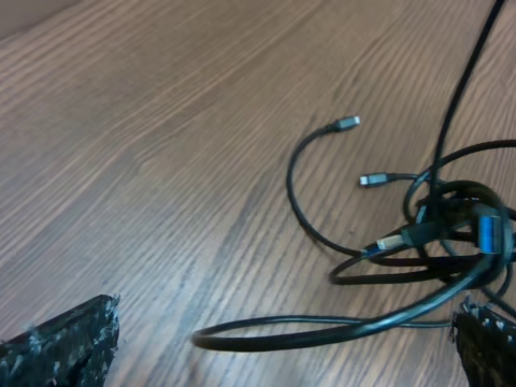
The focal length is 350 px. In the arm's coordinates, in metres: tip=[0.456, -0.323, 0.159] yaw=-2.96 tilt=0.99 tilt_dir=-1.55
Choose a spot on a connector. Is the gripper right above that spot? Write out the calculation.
Connector: pixel (371, 181)
Where the gripper would land: (232, 361)
Offset right in the image ≈ 0.113 m
Offset up in the image ≈ 0.154 m
Image right, in the arm's axes = (cos(yaw), sin(yaw)) = (cos(-2.96), sin(-2.96)) = (-0.984, -0.181)
Image up, in the arm's axes = (-sin(yaw), cos(yaw)) = (0.181, -0.984)
Move = offset right · image right + offset up · image up = 0.113 · (-0.984, -0.181) + 0.154 · (0.181, -0.984) = (-0.083, -0.172) m
Target = tip + move = (0.456, -0.323) + (-0.083, -0.172) = (0.373, -0.495) m
Distance to move = √((-0.083)² + (-0.172)²) = 0.191 m
Lined up (within 0.02 m)? 0.191 ≥ 0.02, so no
